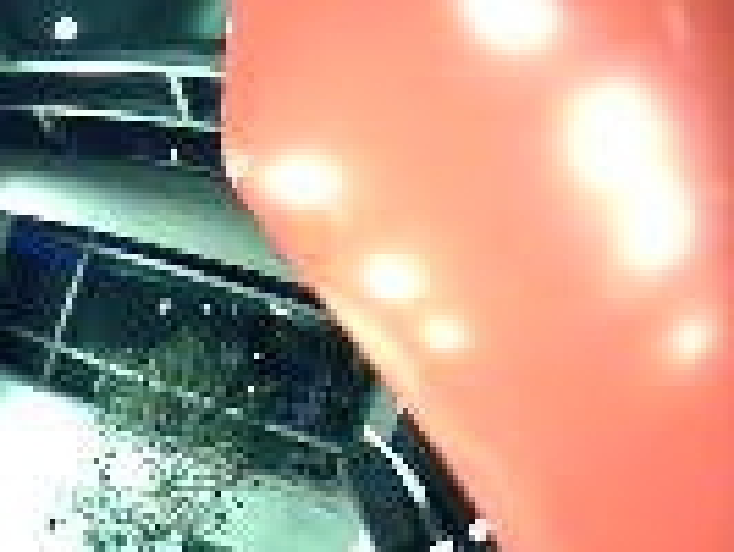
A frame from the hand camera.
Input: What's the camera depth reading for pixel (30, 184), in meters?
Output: 2.48
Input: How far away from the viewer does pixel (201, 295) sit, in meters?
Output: 3.73
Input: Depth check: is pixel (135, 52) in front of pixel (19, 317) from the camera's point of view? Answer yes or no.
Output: yes
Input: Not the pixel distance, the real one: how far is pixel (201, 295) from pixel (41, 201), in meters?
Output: 1.65
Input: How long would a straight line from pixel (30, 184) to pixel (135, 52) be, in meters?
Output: 1.37
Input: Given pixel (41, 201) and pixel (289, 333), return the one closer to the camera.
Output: pixel (41, 201)
